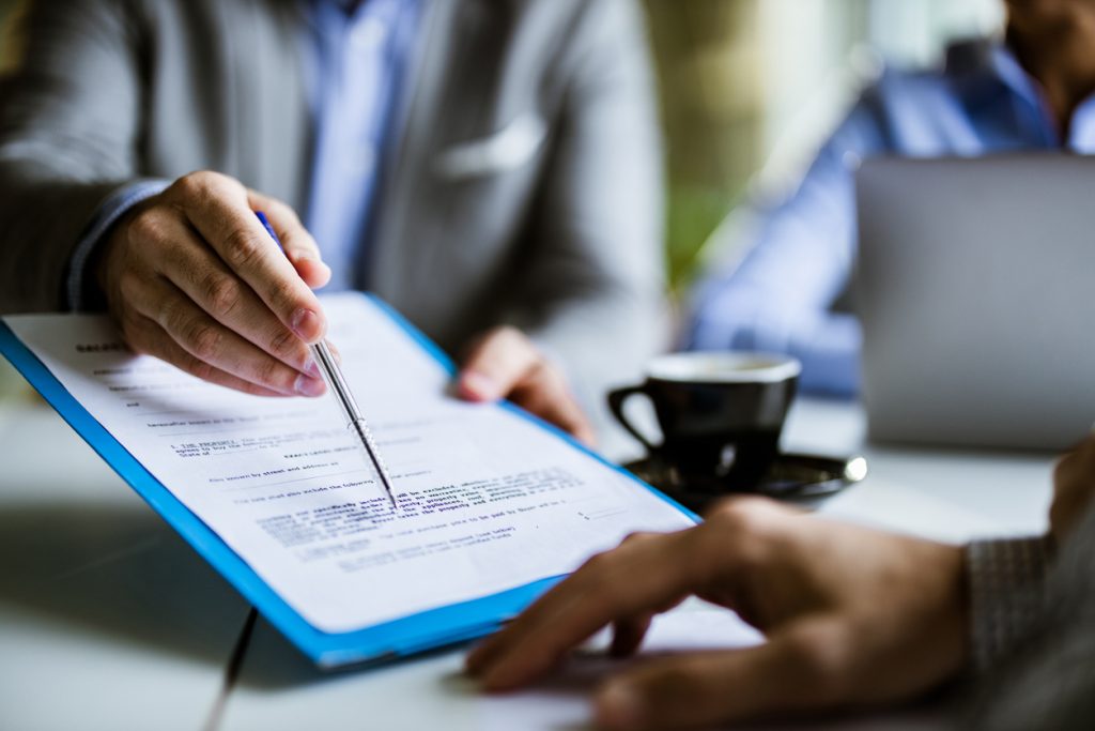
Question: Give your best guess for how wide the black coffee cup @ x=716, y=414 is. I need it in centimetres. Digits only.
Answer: 9.4

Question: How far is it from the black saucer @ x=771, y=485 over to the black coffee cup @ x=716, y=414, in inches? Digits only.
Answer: 2.1

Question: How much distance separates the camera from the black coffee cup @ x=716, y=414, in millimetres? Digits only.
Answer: 780

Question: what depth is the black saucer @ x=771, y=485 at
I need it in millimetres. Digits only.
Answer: 747

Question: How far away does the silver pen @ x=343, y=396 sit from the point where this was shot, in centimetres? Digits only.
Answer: 65.6

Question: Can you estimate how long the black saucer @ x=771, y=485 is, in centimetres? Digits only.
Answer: 12.9

